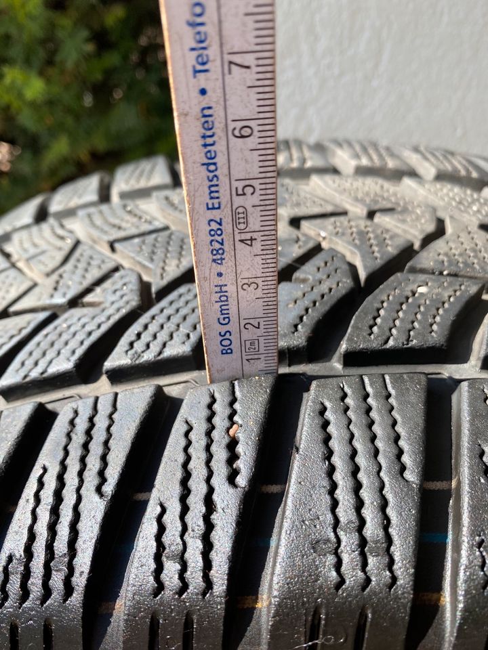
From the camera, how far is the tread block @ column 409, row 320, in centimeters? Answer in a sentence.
The tread block @ column 409, row 320 appears at a camera distance of 20.1 centimetres.
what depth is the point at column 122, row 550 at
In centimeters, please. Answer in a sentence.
The distance from the camera to the point at column 122, row 550 comes out to 17.2 centimetres.
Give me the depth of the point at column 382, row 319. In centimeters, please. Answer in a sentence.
From the lens, the point at column 382, row 319 is about 20.2 centimetres away.
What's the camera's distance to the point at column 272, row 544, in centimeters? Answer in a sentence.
Measured from the camera, the point at column 272, row 544 is 16.8 centimetres away.
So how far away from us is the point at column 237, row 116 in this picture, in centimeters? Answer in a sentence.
The range from the camera to the point at column 237, row 116 is 16.5 centimetres.
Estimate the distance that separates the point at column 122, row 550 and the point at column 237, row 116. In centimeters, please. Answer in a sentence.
Taking depth into account, the point at column 122, row 550 and the point at column 237, row 116 are 8.6 centimetres apart.
